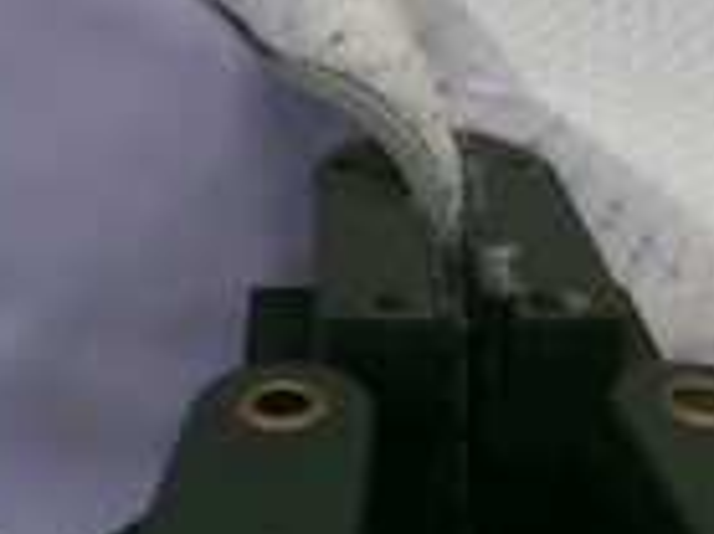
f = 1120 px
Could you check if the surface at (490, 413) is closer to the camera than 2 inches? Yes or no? No.
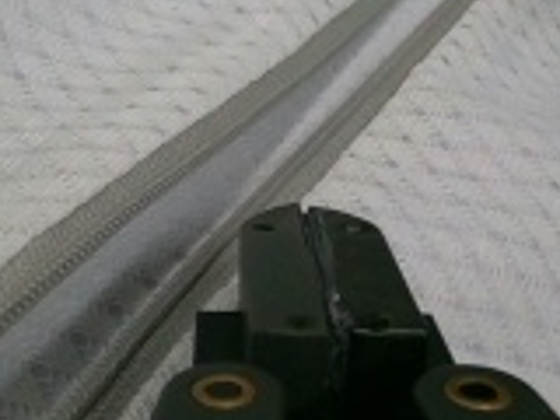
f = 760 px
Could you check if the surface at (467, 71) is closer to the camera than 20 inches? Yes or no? Yes.
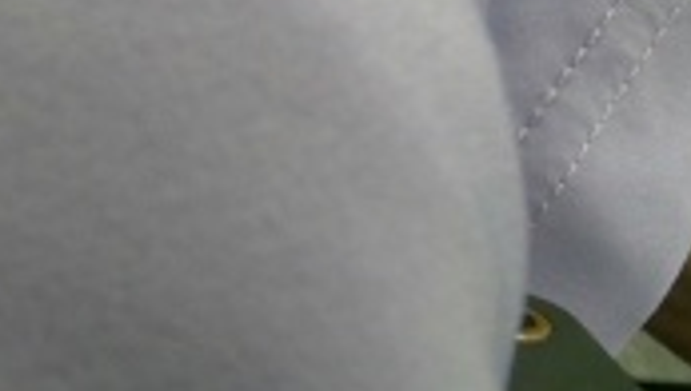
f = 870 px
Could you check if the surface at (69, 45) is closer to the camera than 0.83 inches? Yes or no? No.
